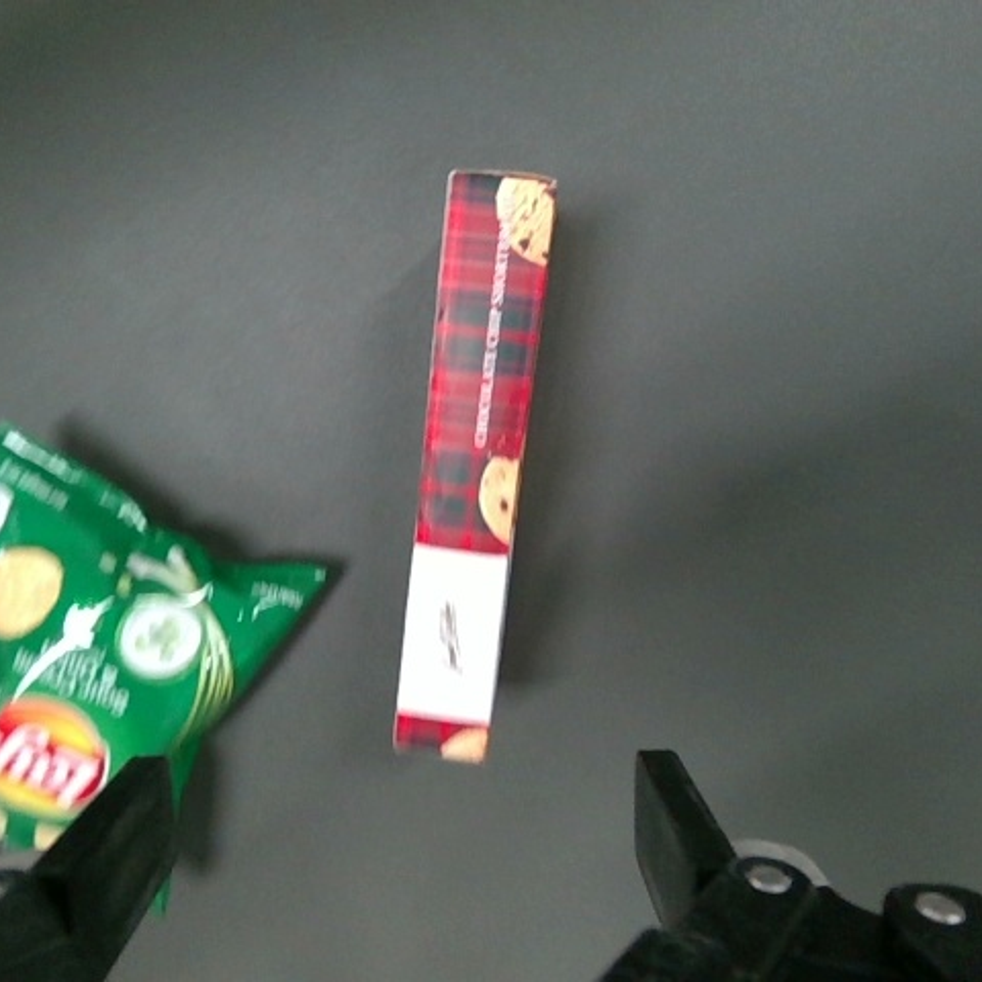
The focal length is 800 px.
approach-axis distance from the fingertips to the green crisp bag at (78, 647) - 18.6 centimetres
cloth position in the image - No cloth in this image
